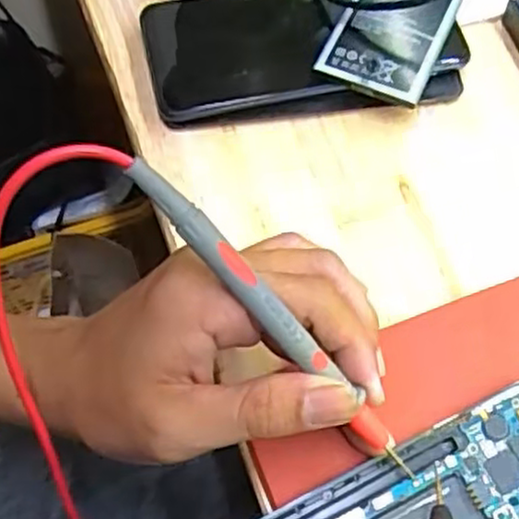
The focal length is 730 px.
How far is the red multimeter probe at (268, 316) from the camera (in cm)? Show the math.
Edges: (133, 158), (412, 472)
True size ≈ 13.9 cm
Size in pixels = √((412 − 133)² + (472 − 158)²) = 420 px
Depth = focal length × true size / size in pixels = 730 × 13.9 / 420 = 24.2 cm
